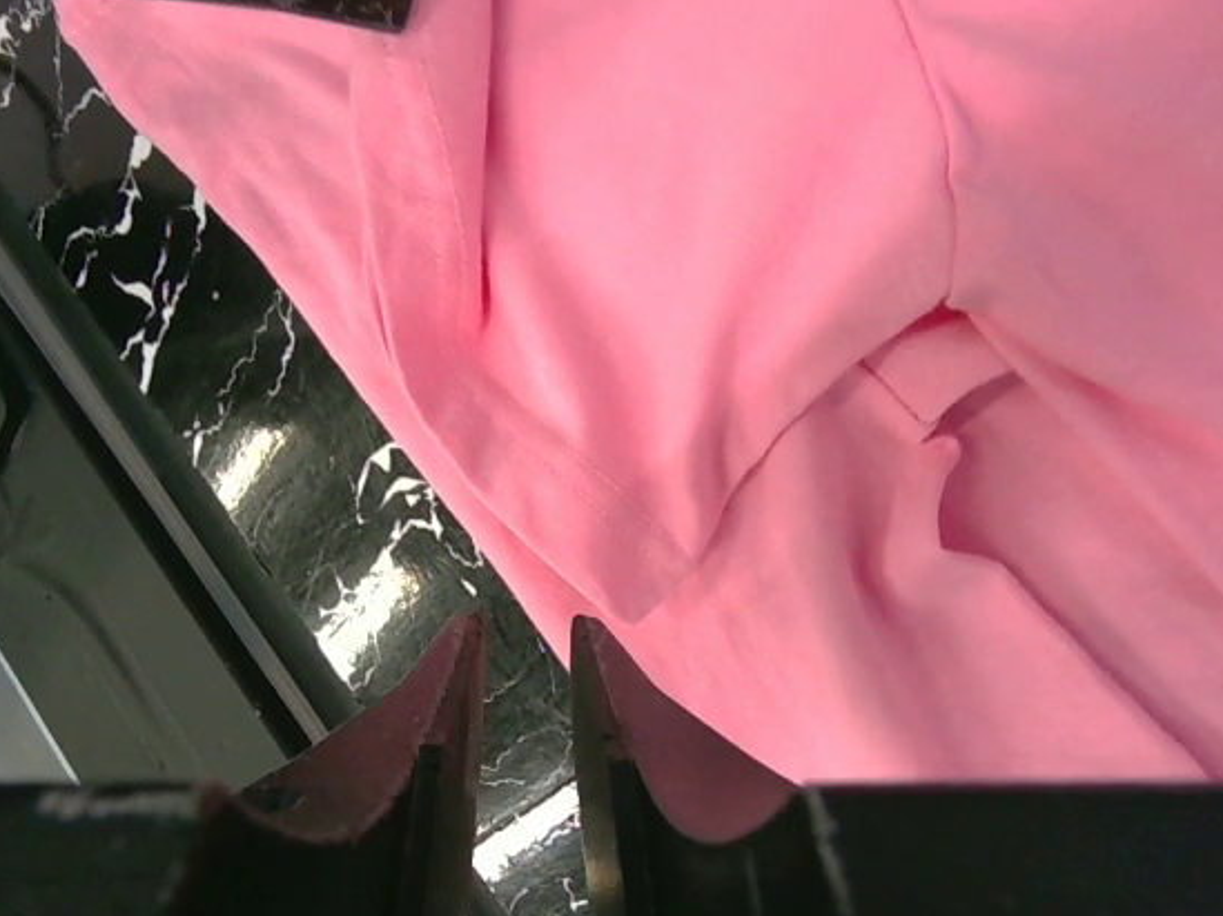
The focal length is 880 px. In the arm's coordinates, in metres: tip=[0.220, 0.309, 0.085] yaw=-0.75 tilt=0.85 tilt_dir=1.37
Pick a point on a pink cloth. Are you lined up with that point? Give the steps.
Pink cloth: pixel (796, 310)
Going straight down, the gripper lands at: (668, 561)
Gap right in the image ≈ 0.029 m
Gap up in the image ≈ 0.056 m
Image right, in the arm's axes = (cos(yaw), sin(yaw)) = (cos(-0.75), sin(-0.75)) = (0.732, -0.682)
Image up, in the arm's axes = (-sin(yaw), cos(yaw)) = (0.682, 0.732)
Move = gap right × image right + gap up × image up = 0.029 × (0.732, -0.682) + 0.056 × (0.682, 0.732) = (0.059, 0.021) m
Target = tip + move = (0.220, 0.309) + (0.059, 0.021) = (0.279, 0.330) m
Length of the move = √(0.059² + 0.021²) = 0.063 m
Lined up (within 0.02 m)? 0.063 ≥ 0.02, so no
